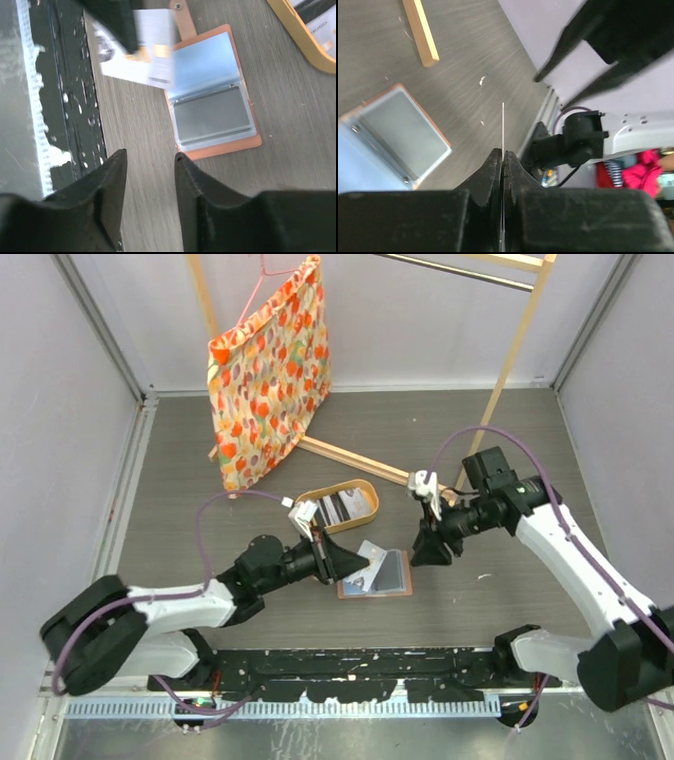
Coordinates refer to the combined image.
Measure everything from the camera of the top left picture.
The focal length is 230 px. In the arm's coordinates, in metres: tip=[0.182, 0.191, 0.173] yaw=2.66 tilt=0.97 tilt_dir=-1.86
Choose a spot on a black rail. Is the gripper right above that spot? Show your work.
Black rail: pixel (56, 105)
Going straight down, the gripper lands at: (185, 150)
Gap right in the image ≈ -0.209 m
Gap up in the image ≈ 0.072 m
Image right, in the arm's axes = (cos(yaw), sin(yaw)) = (cos(2.66), sin(2.66)) = (-0.886, 0.463)
Image up, in the arm's axes = (-sin(yaw), cos(yaw)) = (-0.463, -0.886)
Move = gap right · image right + gap up · image up = -0.209 · (-0.886, 0.463) + 0.072 · (-0.463, -0.886) = (0.152, -0.161) m
Target = tip + move = (0.182, 0.191) + (0.152, -0.161) = (0.334, 0.030) m
Length of the move = √(0.152² + (-0.161)²) = 0.221 m
Lined up (within 0.02 m)? 0.221 ≥ 0.02, so no
